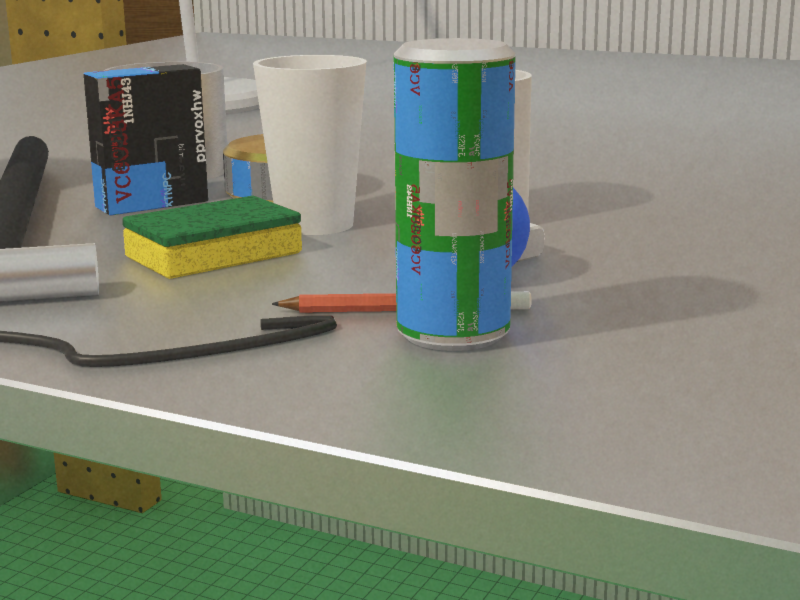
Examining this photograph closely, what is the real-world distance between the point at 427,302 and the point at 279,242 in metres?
0.174

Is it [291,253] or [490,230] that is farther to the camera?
[291,253]

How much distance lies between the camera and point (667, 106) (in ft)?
3.884

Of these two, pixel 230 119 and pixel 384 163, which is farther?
pixel 230 119

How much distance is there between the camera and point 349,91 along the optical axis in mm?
725

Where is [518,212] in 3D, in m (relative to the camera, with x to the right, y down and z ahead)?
(0.061, -0.045, 0.637)

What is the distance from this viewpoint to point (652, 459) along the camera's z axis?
450 mm

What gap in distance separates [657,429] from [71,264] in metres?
0.311

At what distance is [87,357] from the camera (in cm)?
54.2

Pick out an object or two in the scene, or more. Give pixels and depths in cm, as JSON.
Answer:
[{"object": "box", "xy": [146, 138], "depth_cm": 79.9}]

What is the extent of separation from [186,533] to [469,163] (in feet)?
5.305

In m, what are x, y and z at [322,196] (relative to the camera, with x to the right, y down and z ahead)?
(-0.046, -0.062, 0.741)

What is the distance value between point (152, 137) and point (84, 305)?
206 millimetres

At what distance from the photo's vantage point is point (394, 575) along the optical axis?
6.250ft

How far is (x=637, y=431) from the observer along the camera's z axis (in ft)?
1.555

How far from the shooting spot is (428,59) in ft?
1.697

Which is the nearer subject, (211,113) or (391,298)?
(391,298)

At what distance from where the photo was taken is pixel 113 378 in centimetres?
53.1
